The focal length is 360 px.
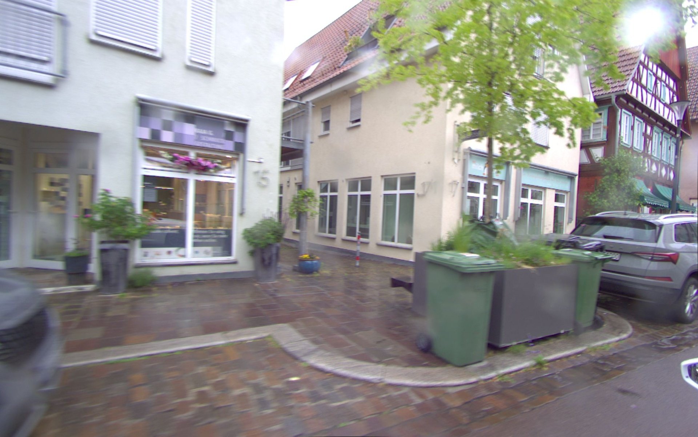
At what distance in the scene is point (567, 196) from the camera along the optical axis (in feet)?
44.5

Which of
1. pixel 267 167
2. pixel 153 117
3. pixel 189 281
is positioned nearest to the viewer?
pixel 153 117

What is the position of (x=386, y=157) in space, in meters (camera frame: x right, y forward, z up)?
(1.04, 10.79, 1.84)

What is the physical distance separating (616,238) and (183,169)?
293 inches

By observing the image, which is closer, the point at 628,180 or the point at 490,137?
the point at 490,137

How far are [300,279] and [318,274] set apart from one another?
1.74 ft

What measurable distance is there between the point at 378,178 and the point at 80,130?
7.52m

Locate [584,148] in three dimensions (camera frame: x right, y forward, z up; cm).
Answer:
(940, 1449, 284)

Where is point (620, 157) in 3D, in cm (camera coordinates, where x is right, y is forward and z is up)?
(1015, 1350, 232)

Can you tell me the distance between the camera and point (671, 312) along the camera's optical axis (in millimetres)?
5306

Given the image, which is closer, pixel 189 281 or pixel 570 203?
pixel 189 281

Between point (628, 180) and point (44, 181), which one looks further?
point (628, 180)

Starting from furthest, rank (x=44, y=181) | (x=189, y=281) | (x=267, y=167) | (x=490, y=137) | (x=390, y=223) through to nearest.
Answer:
(x=390, y=223) → (x=44, y=181) → (x=267, y=167) → (x=189, y=281) → (x=490, y=137)

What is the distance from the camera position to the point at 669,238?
536cm

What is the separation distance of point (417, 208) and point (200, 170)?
221 inches

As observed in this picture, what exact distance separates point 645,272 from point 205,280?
728 cm

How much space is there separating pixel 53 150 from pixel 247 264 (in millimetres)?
4175

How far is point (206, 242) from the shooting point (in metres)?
6.87

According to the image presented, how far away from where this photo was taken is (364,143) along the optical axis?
11.7 m

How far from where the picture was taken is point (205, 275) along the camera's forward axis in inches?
264

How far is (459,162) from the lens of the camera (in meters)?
9.57

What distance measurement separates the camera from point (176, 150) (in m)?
6.44

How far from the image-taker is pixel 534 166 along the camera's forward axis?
12.0 meters
